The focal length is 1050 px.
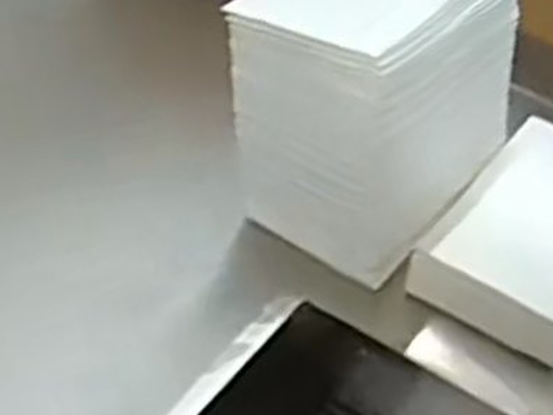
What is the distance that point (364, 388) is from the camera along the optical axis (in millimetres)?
533

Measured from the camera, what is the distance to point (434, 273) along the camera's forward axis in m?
0.406

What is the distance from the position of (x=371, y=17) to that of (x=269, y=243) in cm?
11.8

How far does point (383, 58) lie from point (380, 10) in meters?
0.029

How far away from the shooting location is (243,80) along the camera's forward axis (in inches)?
15.71

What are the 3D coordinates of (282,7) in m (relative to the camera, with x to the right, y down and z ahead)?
(0.002, -0.072, 0.378)

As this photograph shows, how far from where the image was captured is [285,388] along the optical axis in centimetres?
53.2

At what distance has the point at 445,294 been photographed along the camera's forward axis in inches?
16.04

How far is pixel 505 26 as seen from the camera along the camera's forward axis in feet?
1.365

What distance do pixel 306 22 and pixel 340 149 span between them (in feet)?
0.166

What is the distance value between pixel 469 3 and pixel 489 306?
0.381 ft

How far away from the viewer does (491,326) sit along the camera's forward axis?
403mm

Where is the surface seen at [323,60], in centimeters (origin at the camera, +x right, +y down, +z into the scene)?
(1.6, -5.2, 36.6)

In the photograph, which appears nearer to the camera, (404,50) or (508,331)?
(404,50)

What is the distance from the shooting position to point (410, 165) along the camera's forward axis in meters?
0.398

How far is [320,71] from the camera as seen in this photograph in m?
0.371

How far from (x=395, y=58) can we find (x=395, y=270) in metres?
0.099

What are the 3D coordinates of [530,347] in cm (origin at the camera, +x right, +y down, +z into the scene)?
(9.7, 5.4, 39.7)

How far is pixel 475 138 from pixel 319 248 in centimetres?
8.2

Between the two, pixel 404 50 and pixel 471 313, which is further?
pixel 471 313

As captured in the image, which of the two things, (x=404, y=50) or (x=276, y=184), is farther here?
(x=276, y=184)
